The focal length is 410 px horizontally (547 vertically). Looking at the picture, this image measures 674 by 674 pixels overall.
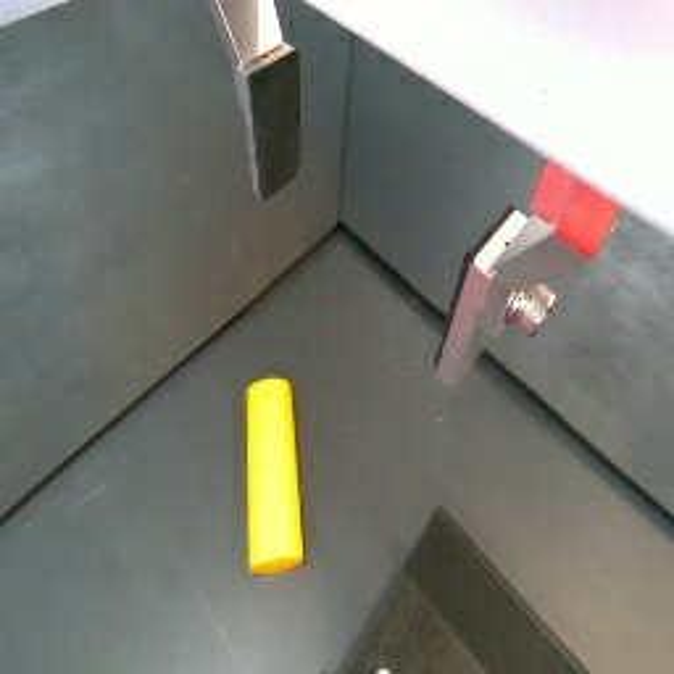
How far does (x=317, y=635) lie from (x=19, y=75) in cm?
33.9

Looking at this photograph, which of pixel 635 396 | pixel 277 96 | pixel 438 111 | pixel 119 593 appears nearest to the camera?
pixel 277 96

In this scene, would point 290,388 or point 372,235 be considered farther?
point 372,235

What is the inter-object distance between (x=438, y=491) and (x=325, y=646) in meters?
0.11

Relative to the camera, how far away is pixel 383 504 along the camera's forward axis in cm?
29.1

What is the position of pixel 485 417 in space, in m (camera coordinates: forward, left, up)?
(0.323, -0.123, -0.045)

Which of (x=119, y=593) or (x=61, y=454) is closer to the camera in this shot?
(x=119, y=593)

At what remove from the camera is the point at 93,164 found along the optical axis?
0.30 metres

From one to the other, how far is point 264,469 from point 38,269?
0.623ft

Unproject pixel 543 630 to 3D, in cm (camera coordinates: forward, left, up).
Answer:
(22.1, -11.6, -11.8)

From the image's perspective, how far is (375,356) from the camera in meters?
0.35

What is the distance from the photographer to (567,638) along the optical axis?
0.826 feet

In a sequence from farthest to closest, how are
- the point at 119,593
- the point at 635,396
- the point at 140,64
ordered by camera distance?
the point at 140,64, the point at 635,396, the point at 119,593

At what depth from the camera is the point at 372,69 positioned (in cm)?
39.7

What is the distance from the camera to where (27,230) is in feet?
0.92

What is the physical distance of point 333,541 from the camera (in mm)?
280

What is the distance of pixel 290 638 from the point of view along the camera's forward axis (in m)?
0.25

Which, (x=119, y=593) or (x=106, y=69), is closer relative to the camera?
(x=119, y=593)

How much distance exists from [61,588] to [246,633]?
124mm

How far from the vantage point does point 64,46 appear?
0.29 m

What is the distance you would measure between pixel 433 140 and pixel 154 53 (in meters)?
0.24

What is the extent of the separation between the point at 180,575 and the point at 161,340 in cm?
13.5

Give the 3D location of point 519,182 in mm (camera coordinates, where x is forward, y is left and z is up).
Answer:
(328, -153, 94)
